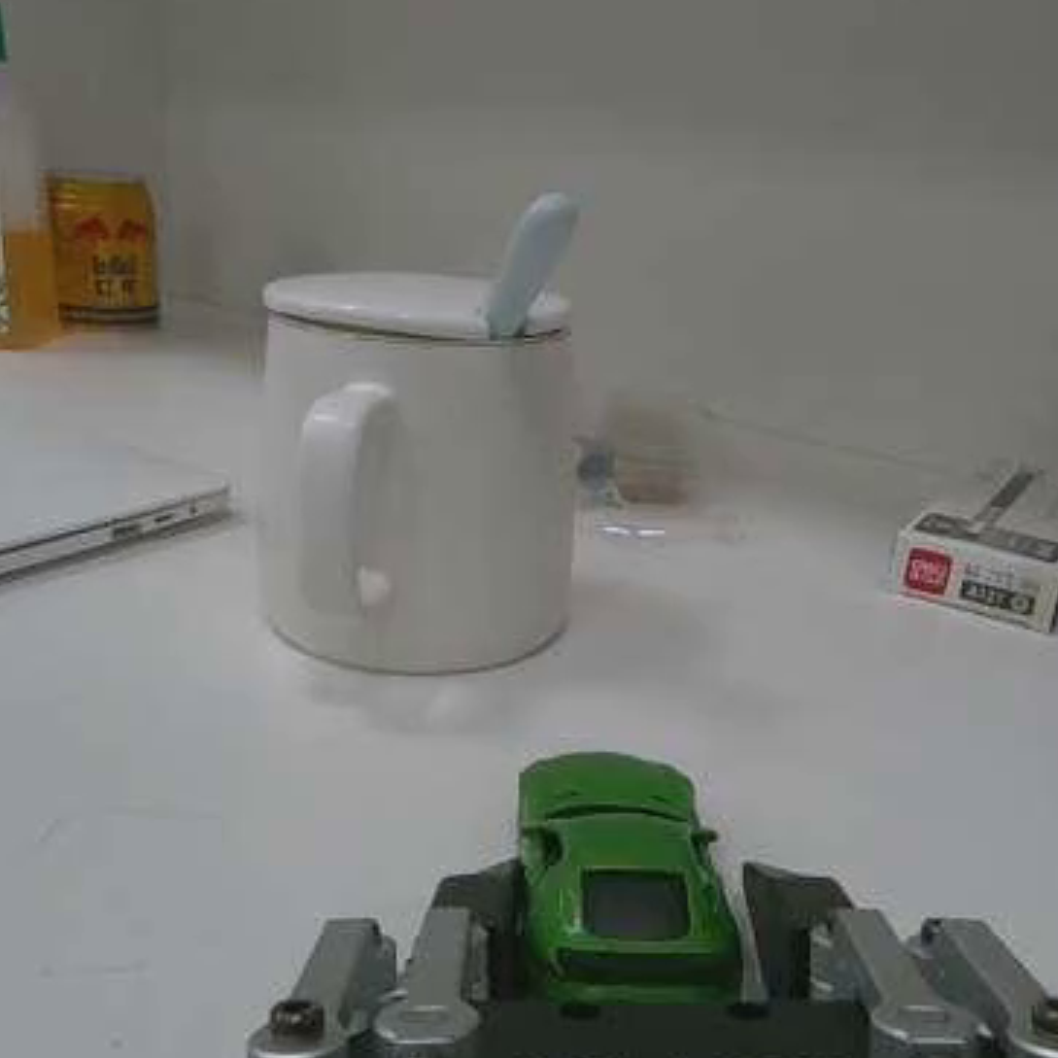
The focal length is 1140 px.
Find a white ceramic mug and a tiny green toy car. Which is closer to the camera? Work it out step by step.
White ceramic mug: at (412, 470), depth ≈ 27.8 cm
Tiny green toy car: at (622, 872), depth ≈ 19.8 cm
Compare the depths: 19.8 < 27.8
Answer: tiny green toy car
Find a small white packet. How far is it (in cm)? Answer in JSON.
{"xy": [1004, 546], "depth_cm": 38.0}
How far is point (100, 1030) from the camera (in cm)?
18.3
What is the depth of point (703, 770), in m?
0.272
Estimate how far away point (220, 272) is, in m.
0.799
